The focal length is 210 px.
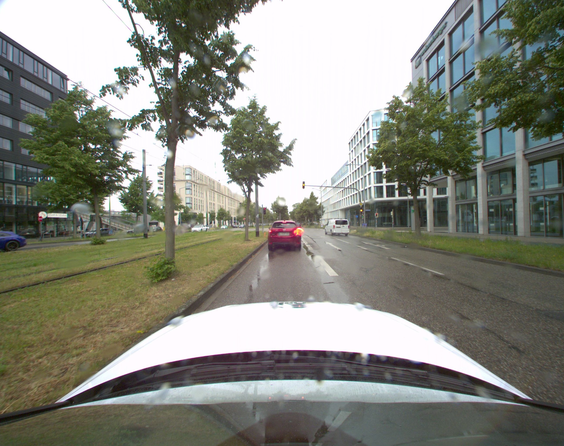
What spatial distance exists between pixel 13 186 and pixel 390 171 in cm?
4936

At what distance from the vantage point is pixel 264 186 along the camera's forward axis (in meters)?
17.3

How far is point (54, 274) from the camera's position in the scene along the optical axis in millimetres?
6302

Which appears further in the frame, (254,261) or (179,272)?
(254,261)

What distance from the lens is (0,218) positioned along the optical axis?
33.5 metres

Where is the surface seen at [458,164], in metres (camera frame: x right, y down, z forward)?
(11.30, -3.69, 13.79)

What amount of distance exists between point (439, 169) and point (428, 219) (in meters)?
20.7

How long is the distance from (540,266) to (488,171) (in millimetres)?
23237

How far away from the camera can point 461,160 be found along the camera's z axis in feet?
39.7

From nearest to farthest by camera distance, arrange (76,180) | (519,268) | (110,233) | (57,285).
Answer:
(57,285)
(519,268)
(76,180)
(110,233)

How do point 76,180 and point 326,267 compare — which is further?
point 76,180

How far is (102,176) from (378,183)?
165 ft

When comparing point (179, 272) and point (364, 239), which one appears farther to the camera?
point (364, 239)

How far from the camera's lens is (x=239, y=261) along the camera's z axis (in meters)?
7.42

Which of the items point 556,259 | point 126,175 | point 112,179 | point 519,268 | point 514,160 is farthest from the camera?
point 514,160

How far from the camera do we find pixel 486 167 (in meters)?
21.6

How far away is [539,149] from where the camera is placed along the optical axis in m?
17.1

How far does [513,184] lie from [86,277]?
105ft

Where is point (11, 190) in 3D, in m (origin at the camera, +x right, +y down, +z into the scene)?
(-43.05, -4.83, 33.08)

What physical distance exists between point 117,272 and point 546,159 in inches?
1246

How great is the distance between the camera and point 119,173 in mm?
16595

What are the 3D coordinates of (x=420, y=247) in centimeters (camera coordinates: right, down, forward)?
(759, 144, 1195)

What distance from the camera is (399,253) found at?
10.2 m
